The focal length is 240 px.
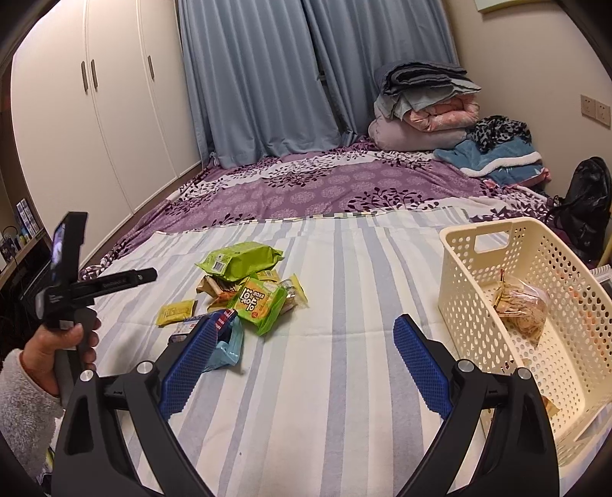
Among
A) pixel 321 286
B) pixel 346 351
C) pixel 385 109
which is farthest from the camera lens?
pixel 385 109

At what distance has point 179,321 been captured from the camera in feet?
1.112

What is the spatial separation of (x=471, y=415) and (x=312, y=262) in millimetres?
383

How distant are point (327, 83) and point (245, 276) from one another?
1315mm

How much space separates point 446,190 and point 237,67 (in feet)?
4.537

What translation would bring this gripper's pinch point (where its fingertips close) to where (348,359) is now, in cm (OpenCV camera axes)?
(4.8, 8.5, 11.4)

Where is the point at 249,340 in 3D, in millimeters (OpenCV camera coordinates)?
(-73, 118, 291)

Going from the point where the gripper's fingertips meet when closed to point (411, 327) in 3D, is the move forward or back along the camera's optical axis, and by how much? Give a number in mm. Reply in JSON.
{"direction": "back", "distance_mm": 34}

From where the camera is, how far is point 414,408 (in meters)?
0.176

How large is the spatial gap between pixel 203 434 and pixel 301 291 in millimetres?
231

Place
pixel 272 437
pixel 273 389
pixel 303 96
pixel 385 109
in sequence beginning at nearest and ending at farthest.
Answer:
1. pixel 272 437
2. pixel 273 389
3. pixel 385 109
4. pixel 303 96

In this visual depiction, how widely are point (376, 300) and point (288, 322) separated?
12.4 centimetres

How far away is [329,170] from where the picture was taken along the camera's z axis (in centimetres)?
106.3

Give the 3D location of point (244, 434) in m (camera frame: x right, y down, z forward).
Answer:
(-0.062, 0.188, 0.183)

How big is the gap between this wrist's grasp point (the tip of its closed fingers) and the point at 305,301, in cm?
19.7

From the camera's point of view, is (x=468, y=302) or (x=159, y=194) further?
(x=159, y=194)

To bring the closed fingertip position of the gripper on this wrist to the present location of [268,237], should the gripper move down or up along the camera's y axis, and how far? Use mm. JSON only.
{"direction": "up", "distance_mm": 76}

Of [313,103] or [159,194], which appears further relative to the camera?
[313,103]

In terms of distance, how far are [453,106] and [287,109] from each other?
3.244 feet

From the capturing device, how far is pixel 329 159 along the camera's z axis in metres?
1.203

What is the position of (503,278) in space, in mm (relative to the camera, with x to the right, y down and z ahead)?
(264, 35, 228)

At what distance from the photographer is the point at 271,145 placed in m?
1.414

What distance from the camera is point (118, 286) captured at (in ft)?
0.623

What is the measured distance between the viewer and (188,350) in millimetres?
81

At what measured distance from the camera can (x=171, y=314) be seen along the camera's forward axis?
1.119 feet

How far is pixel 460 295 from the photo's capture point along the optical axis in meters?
0.197
